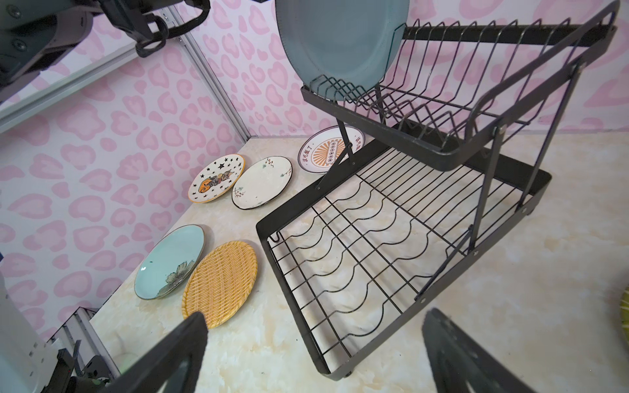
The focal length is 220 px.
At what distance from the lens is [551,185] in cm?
36.8

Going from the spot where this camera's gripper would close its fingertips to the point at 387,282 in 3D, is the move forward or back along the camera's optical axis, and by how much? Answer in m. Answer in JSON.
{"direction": "forward", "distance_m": 0.250}

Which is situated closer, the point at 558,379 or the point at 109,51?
the point at 558,379

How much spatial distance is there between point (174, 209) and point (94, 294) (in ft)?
0.985

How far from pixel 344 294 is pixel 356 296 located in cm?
2.1

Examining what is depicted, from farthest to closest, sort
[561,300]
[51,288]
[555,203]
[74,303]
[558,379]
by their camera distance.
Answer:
[74,303], [51,288], [555,203], [561,300], [558,379]

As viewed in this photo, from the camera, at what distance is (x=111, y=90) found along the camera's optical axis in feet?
1.991

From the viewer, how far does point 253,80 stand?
0.734m

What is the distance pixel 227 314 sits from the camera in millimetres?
411

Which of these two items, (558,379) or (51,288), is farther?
(51,288)

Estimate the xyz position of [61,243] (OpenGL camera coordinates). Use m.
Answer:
(-0.650, -0.112, -0.569)

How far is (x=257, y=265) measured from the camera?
0.481 metres

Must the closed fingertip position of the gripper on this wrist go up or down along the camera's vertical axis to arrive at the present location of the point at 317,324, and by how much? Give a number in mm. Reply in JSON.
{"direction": "down", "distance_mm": 142}

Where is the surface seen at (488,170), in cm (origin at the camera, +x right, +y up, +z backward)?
(15.6, 2.3, -19.6)

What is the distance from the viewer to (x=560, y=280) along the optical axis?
0.289 m

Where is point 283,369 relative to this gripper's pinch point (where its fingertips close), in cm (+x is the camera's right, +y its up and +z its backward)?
(-4.3, -19.7, -24.4)

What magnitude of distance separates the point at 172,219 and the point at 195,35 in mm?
582

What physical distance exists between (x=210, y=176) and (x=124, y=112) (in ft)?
0.933

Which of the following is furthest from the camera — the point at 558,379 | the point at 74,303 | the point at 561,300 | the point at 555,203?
the point at 74,303

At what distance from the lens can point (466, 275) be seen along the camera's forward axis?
330mm

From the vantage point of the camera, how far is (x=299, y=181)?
614 millimetres

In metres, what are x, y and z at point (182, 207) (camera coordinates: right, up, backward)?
(-0.472, -0.033, -0.801)

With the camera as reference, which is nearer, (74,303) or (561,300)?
(561,300)

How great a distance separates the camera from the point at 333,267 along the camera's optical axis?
39.5 centimetres

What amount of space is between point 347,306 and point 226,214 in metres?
0.431

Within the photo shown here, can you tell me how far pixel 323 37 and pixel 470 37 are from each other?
195 millimetres

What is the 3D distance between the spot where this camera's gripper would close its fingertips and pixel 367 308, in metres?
0.282
